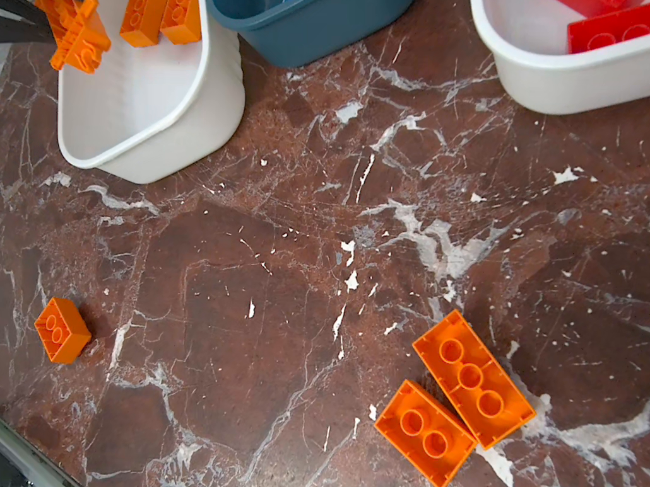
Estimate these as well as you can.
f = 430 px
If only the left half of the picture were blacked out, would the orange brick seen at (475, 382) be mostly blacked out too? no
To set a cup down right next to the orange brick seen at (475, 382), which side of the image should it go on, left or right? right
